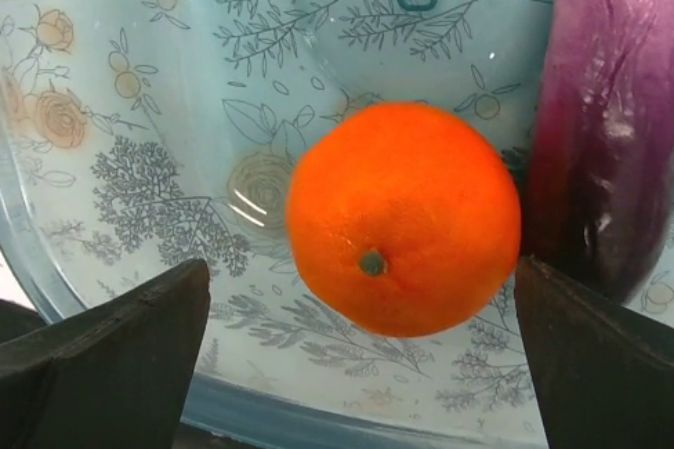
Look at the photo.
Prompt: Of the left or right border of the picture, which does the eggplant sit away from?
Response: left

Prompt: From the camera's view, is it false that the eggplant is to the left of the gripper?
Response: yes

